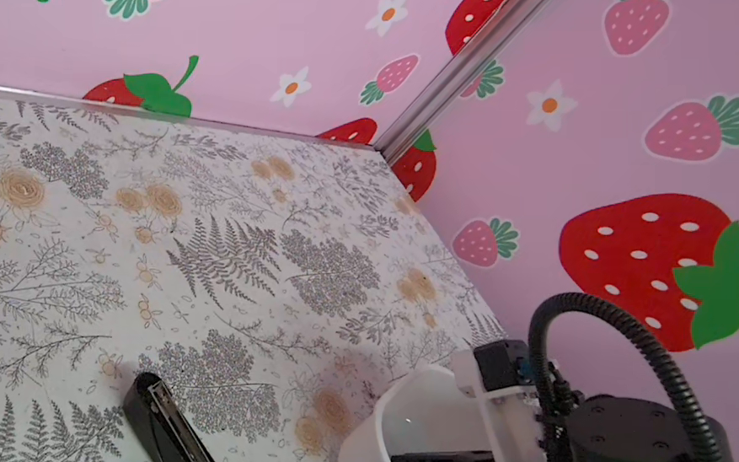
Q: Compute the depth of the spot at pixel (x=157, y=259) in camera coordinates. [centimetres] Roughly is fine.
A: about 48 centimetres
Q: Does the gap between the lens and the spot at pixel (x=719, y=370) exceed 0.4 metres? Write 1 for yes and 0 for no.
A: 1
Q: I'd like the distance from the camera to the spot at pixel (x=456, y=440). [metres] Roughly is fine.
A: about 0.58 metres
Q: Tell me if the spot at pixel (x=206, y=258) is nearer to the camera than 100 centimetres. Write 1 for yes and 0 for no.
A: 1
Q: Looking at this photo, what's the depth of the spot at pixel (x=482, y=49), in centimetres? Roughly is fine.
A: about 92 centimetres
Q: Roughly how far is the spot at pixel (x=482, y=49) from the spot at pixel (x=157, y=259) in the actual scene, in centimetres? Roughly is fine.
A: about 62 centimetres
